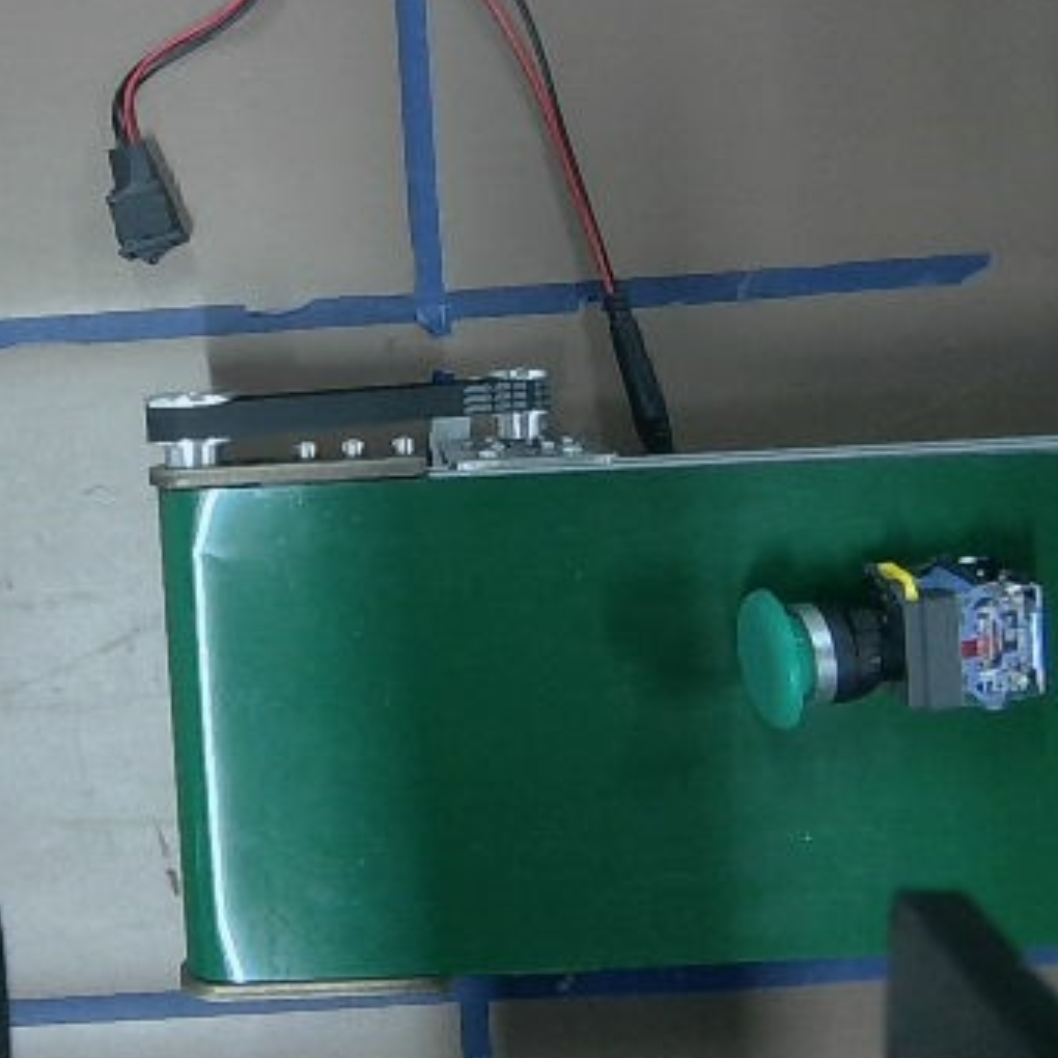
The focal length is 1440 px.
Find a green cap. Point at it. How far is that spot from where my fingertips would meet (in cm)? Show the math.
Where the fingertips would meet: pixel (434, 931), depth: about 16.0 cm
Green cap: pixel (773, 648), depth: about 39.9 cm
Ahead = object depth - fingertip depth = 39.9 - 16.0 = 23.9 cm
Right of the fingertips: about 11.2 cm
Down from the fingertips: about 0.8 cm
Straight-line distance = sqrt(ahead^2 + right^2 + down^2) = sqrt(23.9^2 + 11.2^2 + 0.8^2) = 26.4 cm
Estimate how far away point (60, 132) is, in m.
0.479
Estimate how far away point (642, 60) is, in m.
0.474
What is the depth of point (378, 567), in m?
0.417
